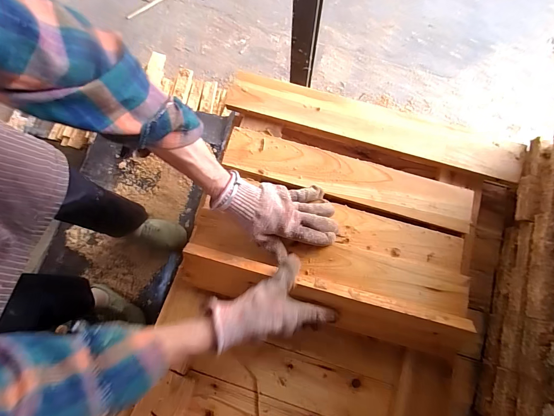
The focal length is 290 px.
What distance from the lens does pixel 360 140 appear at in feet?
1.626

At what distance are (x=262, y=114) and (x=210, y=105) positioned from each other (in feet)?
4.274

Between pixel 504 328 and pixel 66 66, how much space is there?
2.009 ft

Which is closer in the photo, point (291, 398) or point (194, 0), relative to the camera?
point (291, 398)

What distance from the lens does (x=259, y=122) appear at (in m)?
0.529

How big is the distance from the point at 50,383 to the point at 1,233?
0.354 meters

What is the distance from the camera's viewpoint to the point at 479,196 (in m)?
0.498

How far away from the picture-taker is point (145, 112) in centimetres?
30.7

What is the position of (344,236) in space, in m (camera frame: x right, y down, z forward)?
(0.105, 0.044, 0.458)

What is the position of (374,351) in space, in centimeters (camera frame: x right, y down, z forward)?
(14.9, 22.0, 45.2)

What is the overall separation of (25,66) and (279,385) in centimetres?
48.4

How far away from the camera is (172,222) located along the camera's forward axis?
100.9cm

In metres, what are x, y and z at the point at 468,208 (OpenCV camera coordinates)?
(0.306, 0.000, 0.468)

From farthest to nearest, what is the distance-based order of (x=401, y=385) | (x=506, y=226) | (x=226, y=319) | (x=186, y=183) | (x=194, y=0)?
(x=194, y=0) > (x=186, y=183) > (x=506, y=226) > (x=401, y=385) > (x=226, y=319)

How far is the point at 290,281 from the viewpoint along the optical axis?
384 millimetres

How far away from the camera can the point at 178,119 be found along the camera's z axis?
1.055 feet

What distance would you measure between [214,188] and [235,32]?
2029mm

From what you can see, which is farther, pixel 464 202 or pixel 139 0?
pixel 139 0

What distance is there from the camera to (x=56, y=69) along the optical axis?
23.3 centimetres

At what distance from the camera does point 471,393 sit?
44.4 centimetres

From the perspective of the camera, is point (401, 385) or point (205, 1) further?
point (205, 1)

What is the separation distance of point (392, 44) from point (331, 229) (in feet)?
6.794

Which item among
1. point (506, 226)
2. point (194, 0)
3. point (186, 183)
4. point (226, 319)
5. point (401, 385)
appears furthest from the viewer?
point (194, 0)
